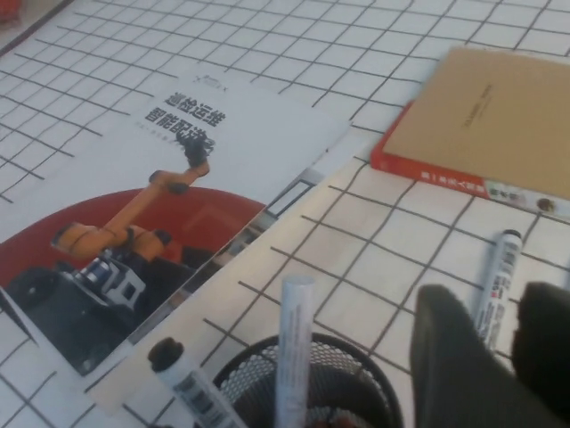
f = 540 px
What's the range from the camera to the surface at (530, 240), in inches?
The camera is 15.1 in from the surface at (530, 240).
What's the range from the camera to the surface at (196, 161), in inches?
The camera is 18.5 in from the surface at (196, 161).
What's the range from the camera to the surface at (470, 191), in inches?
The camera is 16.6 in from the surface at (470, 191).
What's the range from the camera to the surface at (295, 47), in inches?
The camera is 25.2 in from the surface at (295, 47).
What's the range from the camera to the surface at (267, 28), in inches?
The camera is 27.1 in from the surface at (267, 28).
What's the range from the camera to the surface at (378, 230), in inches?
The camera is 16.6 in from the surface at (378, 230).
